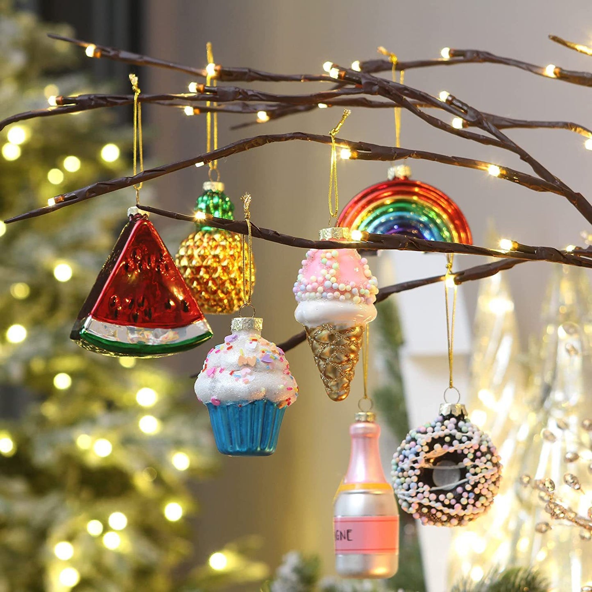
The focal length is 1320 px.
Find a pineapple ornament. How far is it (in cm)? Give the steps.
Pixel: (211, 243)
Edge pixels: (208, 42), (215, 312)
Apparent size = sqrt((215 - 208)^2 + (312 - 42)^2) = 270 px
True size ≈ 19.6 cm
Distance = focal length * true size / apparent size = 1320 * 19.6 / 270 = 95.8 cm
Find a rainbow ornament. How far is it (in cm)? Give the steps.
Pixel: (406, 211)
Edge pixels: (349, 202), (466, 222)
Apparent size = sqrt((466 - 349)^2 + (222 - 202)^2) = 119 px
True size ≈ 8.3 cm
Distance = focal length * true size / apparent size = 1320 * 8.3 / 119 = 92.1 cm
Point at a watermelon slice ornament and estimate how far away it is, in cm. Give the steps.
Pixel: (139, 300)
Edge pixels: (136, 207), (141, 357)
Apparent size = sqrt((141 - 136)^2 + (357 - 207)^2) = 150 px
True size ≈ 9.6 cm
Distance = focal length * true size / apparent size = 1320 * 9.6 / 150 = 84.5 cm
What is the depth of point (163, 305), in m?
0.85
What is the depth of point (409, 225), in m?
0.92
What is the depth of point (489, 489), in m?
0.87
